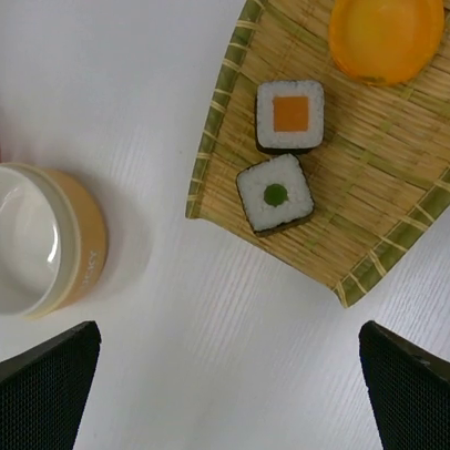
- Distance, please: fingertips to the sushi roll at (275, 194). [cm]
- about 13.3cm
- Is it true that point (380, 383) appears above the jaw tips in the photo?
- no
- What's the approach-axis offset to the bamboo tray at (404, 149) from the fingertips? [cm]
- about 14.5cm
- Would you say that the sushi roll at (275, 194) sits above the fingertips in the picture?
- yes
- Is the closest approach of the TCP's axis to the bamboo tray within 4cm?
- no
